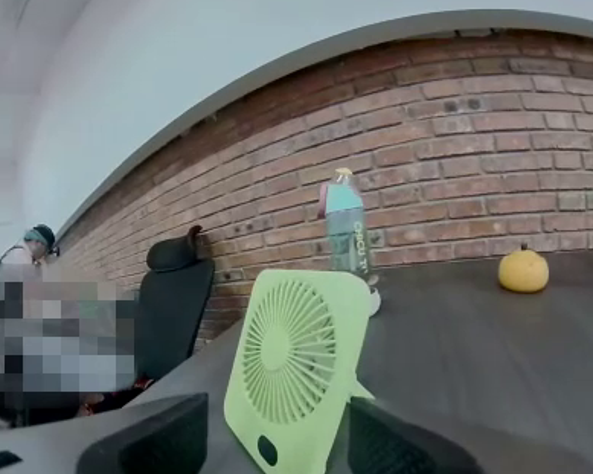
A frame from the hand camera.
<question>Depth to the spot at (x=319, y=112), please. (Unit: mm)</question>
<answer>Its depth is about 727mm.</answer>
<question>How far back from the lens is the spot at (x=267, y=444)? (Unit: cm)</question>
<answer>About 12.9cm from the camera.</answer>
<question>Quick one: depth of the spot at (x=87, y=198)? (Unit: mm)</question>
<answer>The spot at (x=87, y=198) sits about 1129mm away.</answer>
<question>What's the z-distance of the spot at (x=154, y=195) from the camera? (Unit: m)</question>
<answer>Roughly 1.053m from the viewpoint.</answer>
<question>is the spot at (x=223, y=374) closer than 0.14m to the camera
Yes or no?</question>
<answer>No</answer>
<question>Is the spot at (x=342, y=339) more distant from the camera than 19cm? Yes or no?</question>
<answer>No</answer>
